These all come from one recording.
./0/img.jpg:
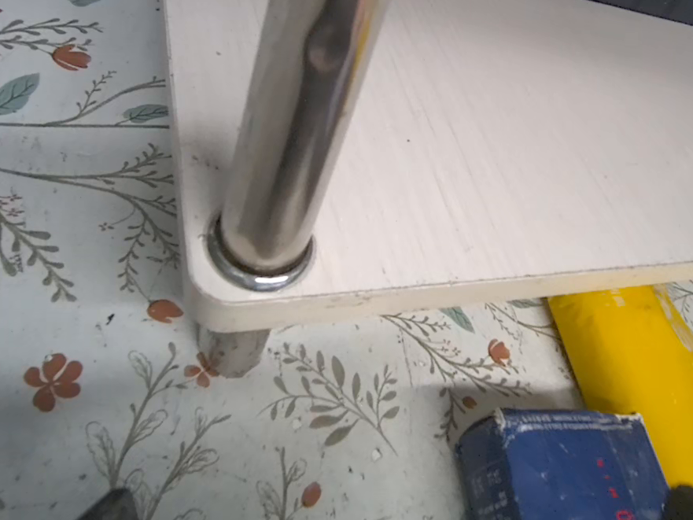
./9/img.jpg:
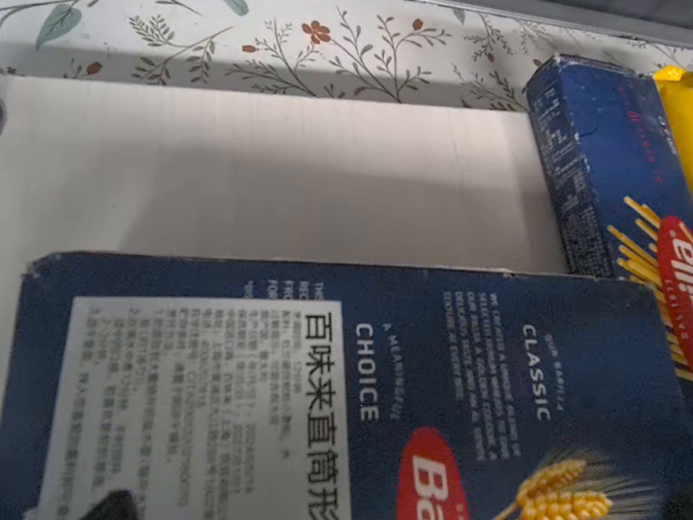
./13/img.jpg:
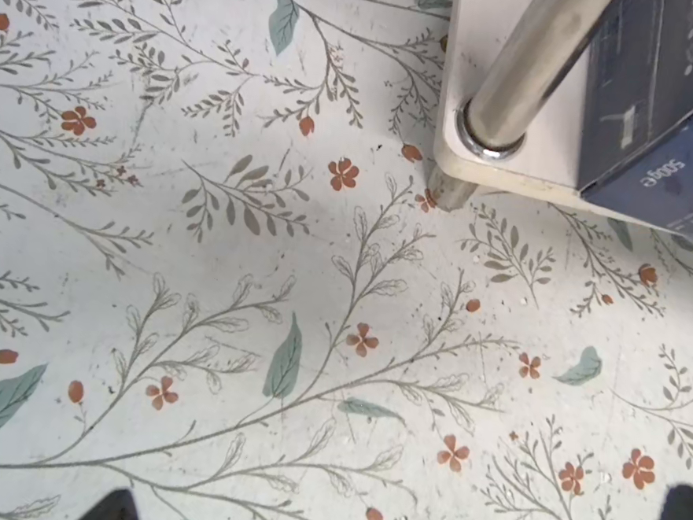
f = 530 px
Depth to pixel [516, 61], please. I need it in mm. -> 169mm
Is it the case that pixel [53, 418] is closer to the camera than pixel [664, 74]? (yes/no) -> no
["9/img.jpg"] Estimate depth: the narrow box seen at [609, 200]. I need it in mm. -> 240mm
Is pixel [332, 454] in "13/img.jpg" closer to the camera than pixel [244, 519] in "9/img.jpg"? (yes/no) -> no
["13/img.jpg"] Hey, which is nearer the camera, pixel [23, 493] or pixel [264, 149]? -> pixel [23, 493]
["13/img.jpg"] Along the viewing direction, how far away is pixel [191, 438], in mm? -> 234mm
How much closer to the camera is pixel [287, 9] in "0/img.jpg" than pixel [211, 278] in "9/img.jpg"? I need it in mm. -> 49mm
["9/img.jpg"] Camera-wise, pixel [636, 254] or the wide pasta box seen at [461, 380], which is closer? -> the wide pasta box seen at [461, 380]
